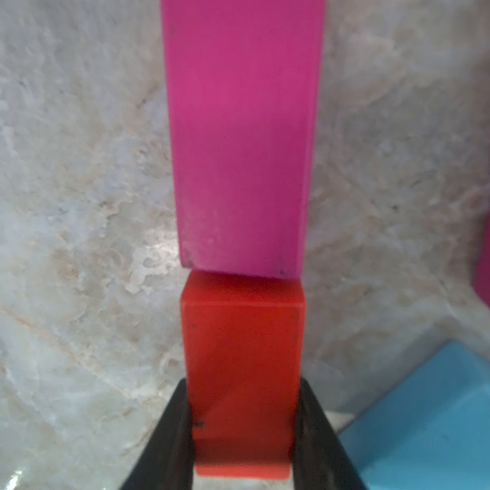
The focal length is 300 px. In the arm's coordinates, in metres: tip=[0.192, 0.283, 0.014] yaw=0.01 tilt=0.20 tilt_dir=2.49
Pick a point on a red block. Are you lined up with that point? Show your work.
Red block: pixel (242, 365)
Spot straight below the gripper: (252, 395)
Gap right in the image ≈ -0.001 m
Gap up in the image ≈ 0.024 m
Image right, in the arm's axes = (cos(yaw), sin(yaw)) = (cos(0.01), sin(0.01)) = (1.000, 0.010)
Image up, in the arm's axes = (-sin(yaw), cos(yaw)) = (-0.010, 1.000)
Move = gap right · image right + gap up · image up = -0.001 · (1.000, 0.010) + 0.024 · (-0.010, 1.000) = (-0.001, 0.024) m
Target = tip + move = (0.192, 0.283) + (-0.001, 0.024) = (0.191, 0.307) m
Length of the move = √((-0.001)² + 0.024²) = 0.024 m
Lined up (within 0.02 m)? 0.024 ≥ 0.02, so no
